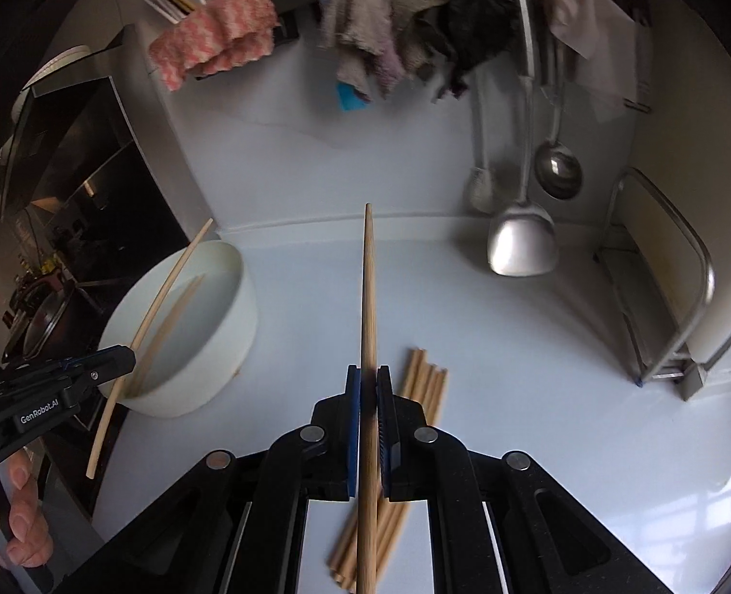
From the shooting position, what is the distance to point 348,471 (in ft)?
0.21

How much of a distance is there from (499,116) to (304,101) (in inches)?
9.94

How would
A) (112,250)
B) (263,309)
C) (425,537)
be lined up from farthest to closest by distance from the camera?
(112,250) → (263,309) → (425,537)

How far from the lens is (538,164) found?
10.42 inches

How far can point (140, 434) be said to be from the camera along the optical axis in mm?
290

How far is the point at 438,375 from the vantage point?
28.4 centimetres

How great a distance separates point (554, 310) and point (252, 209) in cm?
49.3

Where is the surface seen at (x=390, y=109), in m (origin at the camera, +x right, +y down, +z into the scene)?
(0.032, -0.237, 0.319)

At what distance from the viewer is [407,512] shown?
0.652 ft

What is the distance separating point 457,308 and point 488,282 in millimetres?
61

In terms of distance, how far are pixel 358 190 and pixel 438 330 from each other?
236mm

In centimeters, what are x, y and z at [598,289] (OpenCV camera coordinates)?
(31.4, -1.3, 30.9)

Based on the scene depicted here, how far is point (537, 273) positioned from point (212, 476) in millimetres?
390

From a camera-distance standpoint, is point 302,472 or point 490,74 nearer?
point 302,472

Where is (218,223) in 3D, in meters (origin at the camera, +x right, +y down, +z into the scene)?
(-0.290, -0.146, 0.522)

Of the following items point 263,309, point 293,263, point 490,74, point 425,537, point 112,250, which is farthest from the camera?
point 112,250

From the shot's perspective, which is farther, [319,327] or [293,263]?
[293,263]

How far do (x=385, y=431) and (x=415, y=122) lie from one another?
36.4 cm

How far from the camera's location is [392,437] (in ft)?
0.24

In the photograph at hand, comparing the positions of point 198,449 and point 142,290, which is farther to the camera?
point 142,290

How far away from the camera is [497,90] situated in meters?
0.27

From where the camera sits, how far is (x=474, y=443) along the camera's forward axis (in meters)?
0.23

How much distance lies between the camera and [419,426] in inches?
3.14
